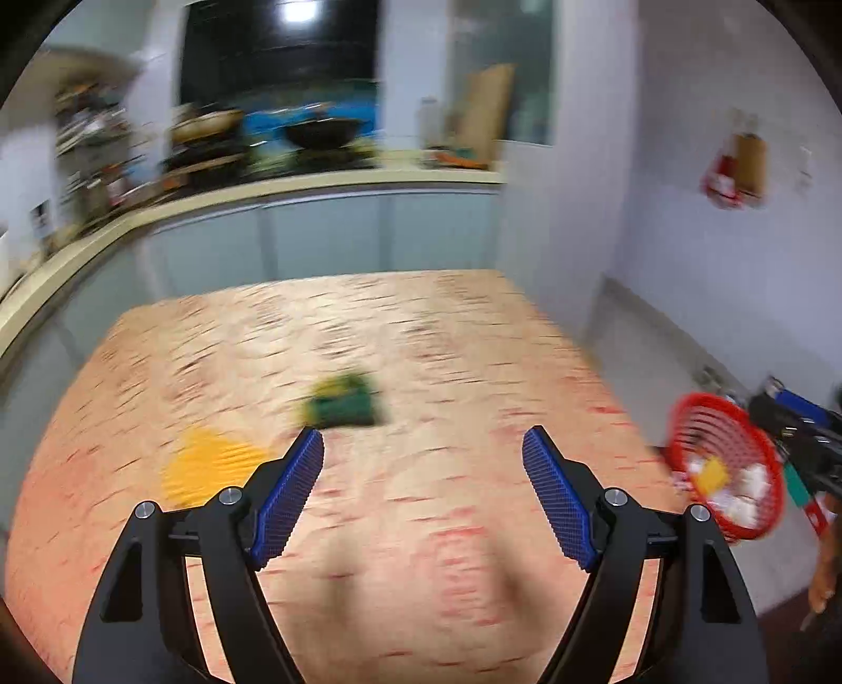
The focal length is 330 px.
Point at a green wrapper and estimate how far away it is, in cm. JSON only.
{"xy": [342, 403], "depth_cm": 24.3}
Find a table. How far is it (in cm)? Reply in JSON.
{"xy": [421, 327], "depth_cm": 37.0}
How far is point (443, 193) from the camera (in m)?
0.94
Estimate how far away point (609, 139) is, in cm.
68.6
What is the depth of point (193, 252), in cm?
77.1
